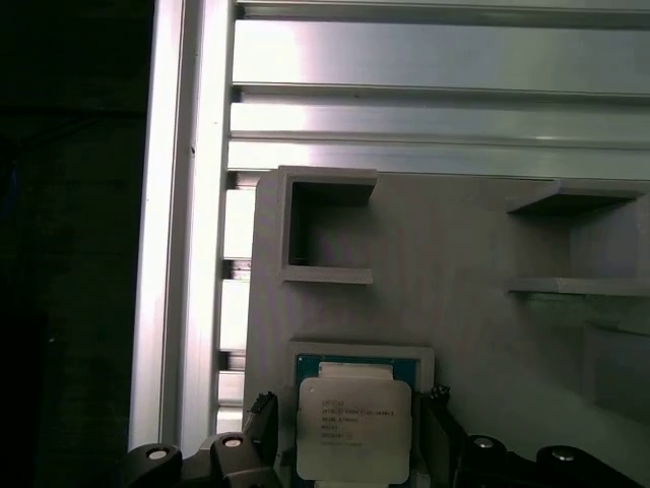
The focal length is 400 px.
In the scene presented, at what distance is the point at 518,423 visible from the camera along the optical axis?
16.8cm

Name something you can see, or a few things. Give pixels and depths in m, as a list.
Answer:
- cpu (354,430): 0.151 m

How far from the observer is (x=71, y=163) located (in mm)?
1034

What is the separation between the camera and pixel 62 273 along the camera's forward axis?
102.3cm

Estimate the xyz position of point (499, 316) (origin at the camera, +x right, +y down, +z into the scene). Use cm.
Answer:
(7.5, 2.9, 17.0)

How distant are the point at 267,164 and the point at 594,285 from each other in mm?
136

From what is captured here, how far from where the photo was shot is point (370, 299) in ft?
0.566

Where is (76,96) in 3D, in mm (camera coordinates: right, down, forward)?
(-645, -400, 1039)

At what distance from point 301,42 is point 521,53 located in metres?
0.102

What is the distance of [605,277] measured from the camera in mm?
152

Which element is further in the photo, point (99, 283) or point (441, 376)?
point (99, 283)

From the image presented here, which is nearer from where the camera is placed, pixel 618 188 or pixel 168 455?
pixel 168 455

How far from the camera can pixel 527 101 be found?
184 mm

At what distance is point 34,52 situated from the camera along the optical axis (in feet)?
3.452

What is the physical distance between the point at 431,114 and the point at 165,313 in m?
0.150

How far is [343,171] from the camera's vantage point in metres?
0.138

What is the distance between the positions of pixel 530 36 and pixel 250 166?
0.143m

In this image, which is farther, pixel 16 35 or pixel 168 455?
pixel 16 35
